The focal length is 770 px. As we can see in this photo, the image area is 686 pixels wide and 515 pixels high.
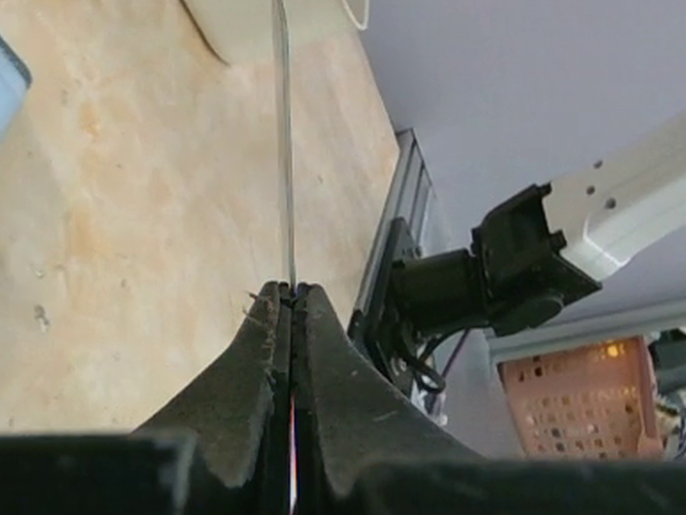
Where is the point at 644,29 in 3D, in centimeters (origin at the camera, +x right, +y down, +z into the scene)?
(31.1, -23.7, 80.1)

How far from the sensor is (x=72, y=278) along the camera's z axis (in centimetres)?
25.7

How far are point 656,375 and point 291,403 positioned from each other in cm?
103.6

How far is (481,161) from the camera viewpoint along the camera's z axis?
905 millimetres

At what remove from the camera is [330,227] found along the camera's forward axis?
0.54 metres

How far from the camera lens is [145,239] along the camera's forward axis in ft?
1.00

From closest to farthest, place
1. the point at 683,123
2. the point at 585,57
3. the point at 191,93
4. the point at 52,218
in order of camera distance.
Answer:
the point at 52,218
the point at 191,93
the point at 683,123
the point at 585,57

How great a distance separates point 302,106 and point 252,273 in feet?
0.62

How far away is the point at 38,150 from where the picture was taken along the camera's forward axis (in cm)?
25.4

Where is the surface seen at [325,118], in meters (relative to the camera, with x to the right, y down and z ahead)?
(-0.015, -0.108, 0.589)

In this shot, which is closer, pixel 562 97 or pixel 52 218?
pixel 52 218

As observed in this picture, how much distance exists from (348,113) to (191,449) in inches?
25.36

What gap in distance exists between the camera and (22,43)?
0.26 metres

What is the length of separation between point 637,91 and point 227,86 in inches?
22.40

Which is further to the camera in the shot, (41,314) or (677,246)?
(677,246)

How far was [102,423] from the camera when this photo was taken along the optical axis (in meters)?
0.26

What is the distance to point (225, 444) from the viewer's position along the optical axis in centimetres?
7.4

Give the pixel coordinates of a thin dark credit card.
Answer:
[282, 129]
